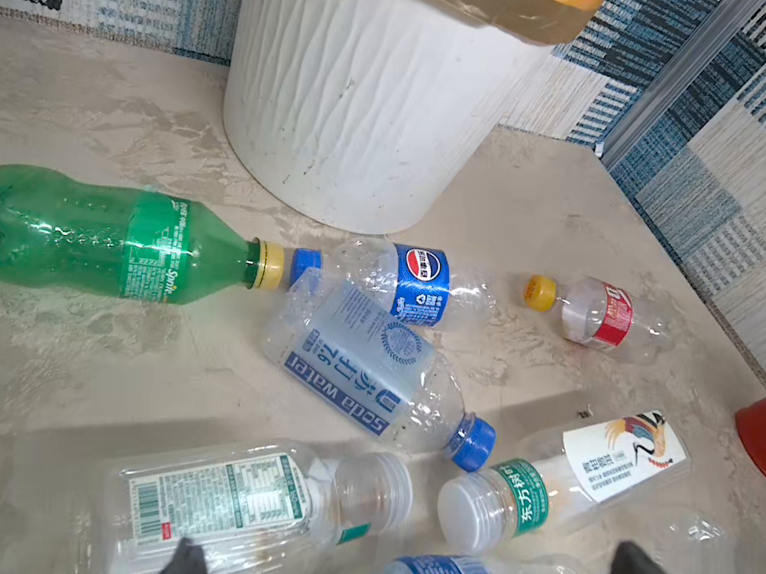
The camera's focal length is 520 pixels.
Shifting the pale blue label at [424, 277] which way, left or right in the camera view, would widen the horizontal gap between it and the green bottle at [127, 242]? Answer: right
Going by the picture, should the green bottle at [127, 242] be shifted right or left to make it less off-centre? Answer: right
